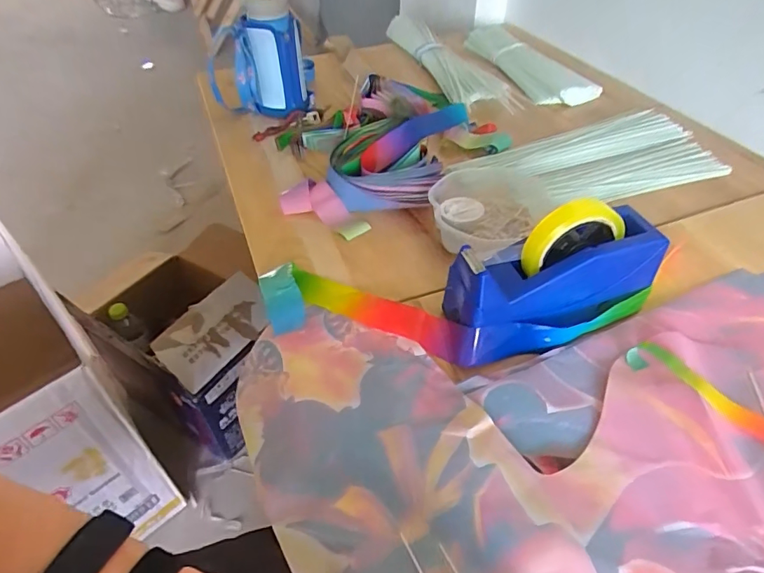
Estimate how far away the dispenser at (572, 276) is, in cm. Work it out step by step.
Edge pixels: (442, 305), (668, 246)
Actual span ≈ 22.7 cm
Apparent span = sqrt((668 - 442)^2 + (305 - 246)^2) = 234 px
Focal length ≈ 490 px
Distance = focal length * actual span / apparent span = 490 * 22.7 / 234 = 47.5 cm
